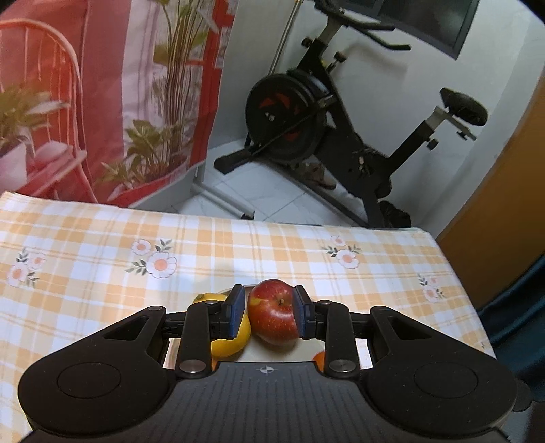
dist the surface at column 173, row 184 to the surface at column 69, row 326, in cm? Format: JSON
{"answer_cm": 73.2}
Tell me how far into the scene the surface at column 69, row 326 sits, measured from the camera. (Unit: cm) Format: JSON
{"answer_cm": 19.9}
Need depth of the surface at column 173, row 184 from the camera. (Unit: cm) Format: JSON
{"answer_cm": 86.8}
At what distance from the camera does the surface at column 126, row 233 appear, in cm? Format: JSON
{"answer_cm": 30.5}
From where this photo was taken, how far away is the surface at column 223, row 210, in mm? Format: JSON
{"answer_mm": 1081}
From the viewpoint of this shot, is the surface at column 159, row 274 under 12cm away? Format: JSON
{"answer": false}
